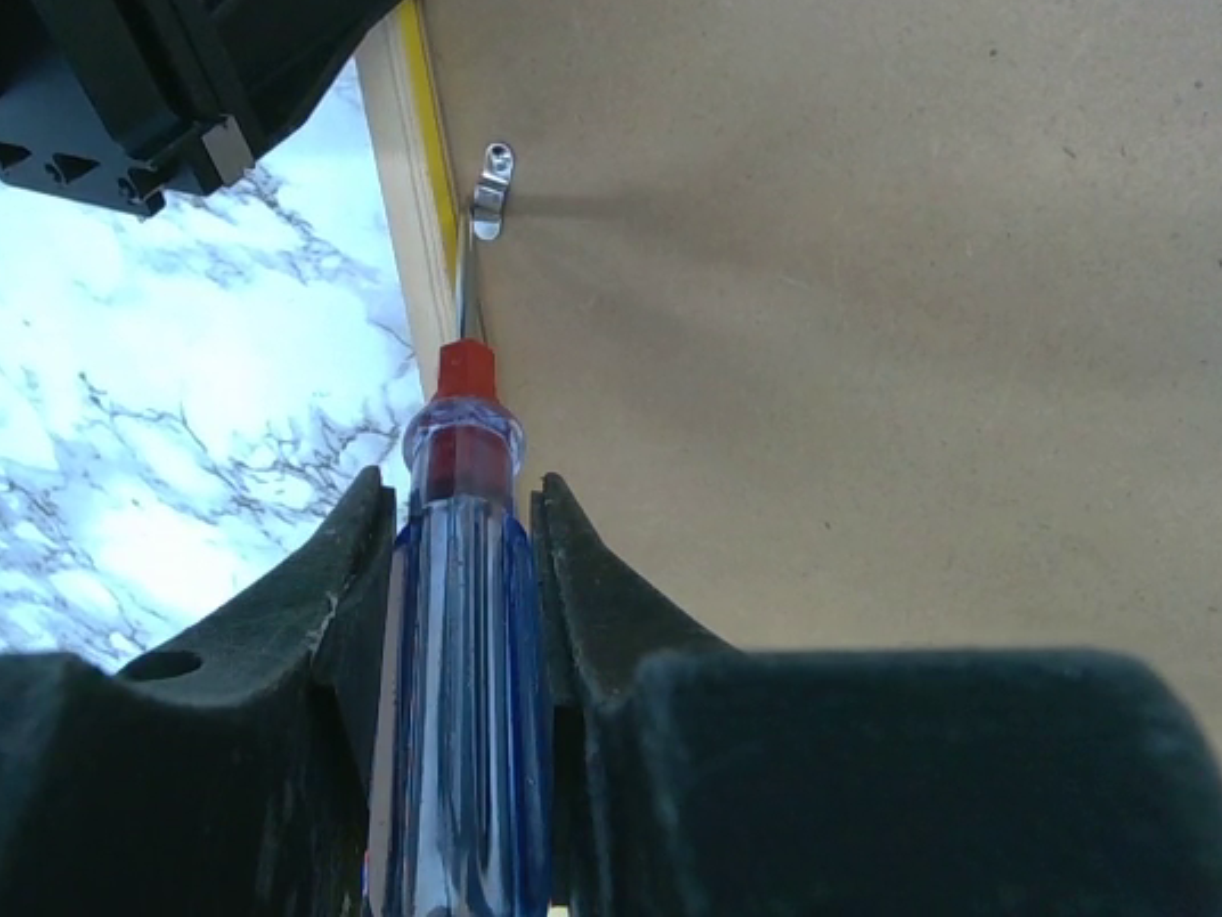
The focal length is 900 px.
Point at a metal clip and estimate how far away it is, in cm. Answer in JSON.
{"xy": [489, 208], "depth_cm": 21.8}
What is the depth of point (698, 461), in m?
0.22
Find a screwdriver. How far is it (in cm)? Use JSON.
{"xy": [461, 744], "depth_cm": 9.6}
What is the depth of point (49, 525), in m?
0.39
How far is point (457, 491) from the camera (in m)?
0.13
